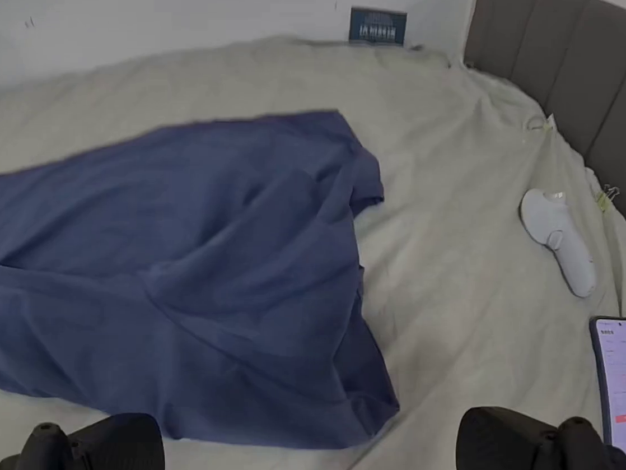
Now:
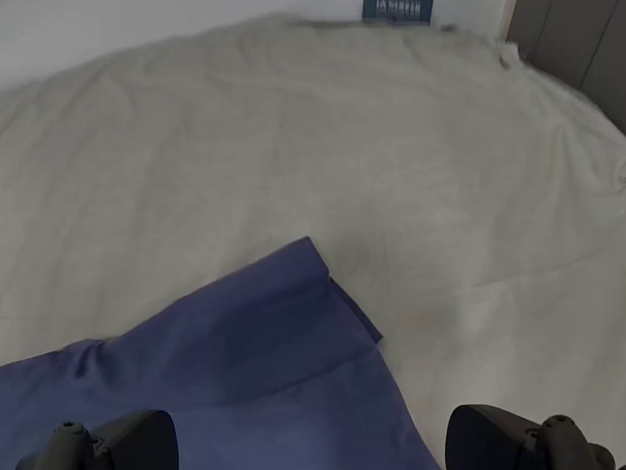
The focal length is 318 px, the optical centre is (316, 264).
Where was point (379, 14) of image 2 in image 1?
[361, 37]
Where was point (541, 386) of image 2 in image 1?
[436, 202]
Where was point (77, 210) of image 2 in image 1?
[137, 128]
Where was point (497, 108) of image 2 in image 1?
[431, 88]
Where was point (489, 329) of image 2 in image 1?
[397, 172]
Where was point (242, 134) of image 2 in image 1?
[253, 95]
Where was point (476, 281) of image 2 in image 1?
[390, 154]
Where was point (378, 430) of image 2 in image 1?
[319, 196]
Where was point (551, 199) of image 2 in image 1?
[456, 128]
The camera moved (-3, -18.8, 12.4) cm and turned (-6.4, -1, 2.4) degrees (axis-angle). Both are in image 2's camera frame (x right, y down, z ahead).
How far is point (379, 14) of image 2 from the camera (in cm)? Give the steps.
Match in image 1: (361, 37)
Lens distortion: too large to triangulate
Estimated depth ~ 62.6 cm
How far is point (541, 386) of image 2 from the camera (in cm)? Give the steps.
Match in image 1: (436, 202)
Lens distortion: too large to triangulate
Estimated depth ~ 17.4 cm
